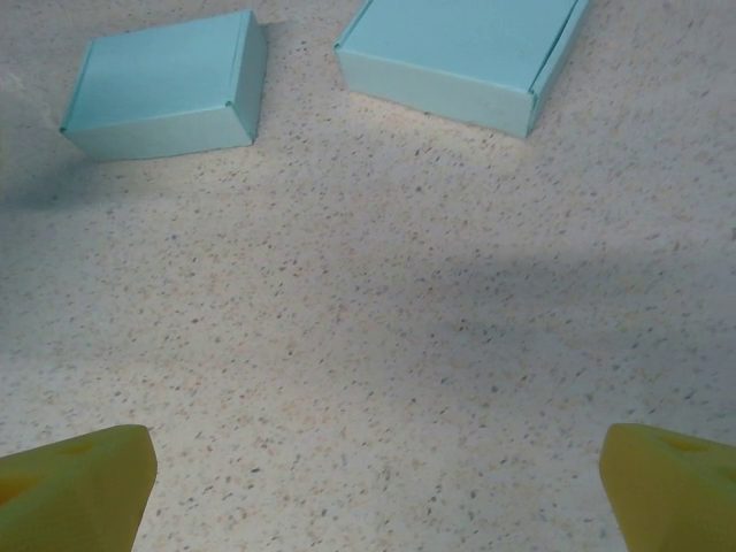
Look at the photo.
Guess the length of the pale teal paper box at (175, 89).
Estimated 6.3 in.

the pale teal paper box at (175, 89) how wide
4.4 in, roughly.

